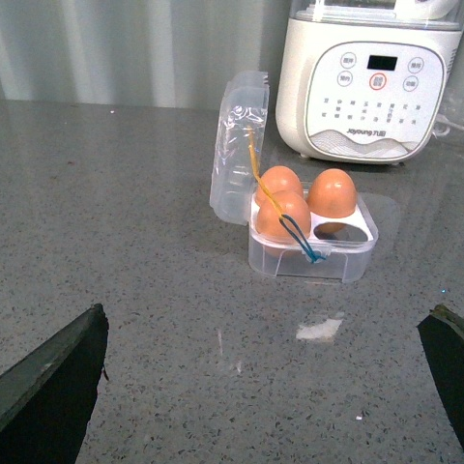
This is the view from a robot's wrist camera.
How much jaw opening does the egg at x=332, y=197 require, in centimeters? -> 4.0 centimeters, roughly.
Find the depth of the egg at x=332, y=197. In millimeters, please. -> 322 millimeters, roughly.
